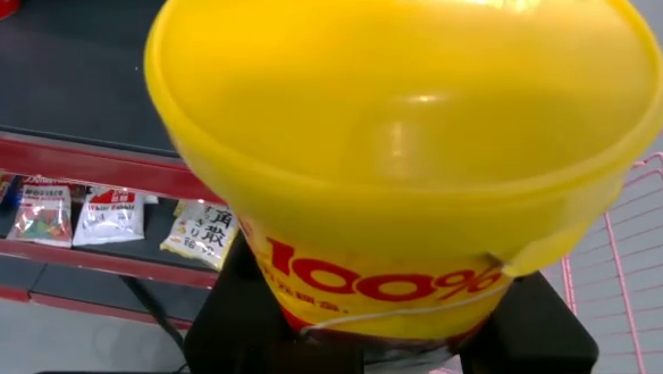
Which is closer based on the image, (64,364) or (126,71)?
(126,71)

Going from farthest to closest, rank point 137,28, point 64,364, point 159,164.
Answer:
point 64,364
point 137,28
point 159,164

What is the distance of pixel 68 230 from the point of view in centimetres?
75.7

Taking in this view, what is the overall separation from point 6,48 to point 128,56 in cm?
14.0

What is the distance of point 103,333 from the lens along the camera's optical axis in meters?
1.101

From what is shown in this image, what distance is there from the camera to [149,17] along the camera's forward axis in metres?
0.459

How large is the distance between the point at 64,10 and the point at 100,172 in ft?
0.808

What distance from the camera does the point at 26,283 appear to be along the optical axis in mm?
1110

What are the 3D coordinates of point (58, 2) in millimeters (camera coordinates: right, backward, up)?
(-341, -472, 230)

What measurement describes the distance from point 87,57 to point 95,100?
0.240 feet

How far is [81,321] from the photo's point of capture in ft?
3.666

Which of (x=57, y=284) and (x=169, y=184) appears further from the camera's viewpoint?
(x=57, y=284)

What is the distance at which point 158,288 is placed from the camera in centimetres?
110.6

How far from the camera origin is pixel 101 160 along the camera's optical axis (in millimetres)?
361

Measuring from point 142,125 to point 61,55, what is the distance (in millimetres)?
156

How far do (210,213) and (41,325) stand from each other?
0.787m

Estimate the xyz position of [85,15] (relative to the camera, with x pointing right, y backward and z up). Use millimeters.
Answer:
(-300, -460, 210)

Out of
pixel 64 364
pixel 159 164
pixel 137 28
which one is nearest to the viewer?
pixel 159 164

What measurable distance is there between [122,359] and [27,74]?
938 millimetres

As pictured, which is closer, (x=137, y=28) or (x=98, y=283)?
(x=137, y=28)

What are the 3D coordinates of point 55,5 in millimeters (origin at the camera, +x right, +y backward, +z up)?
(-343, -470, 226)

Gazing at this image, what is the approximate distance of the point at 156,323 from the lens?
1085mm

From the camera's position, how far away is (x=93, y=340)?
1095mm
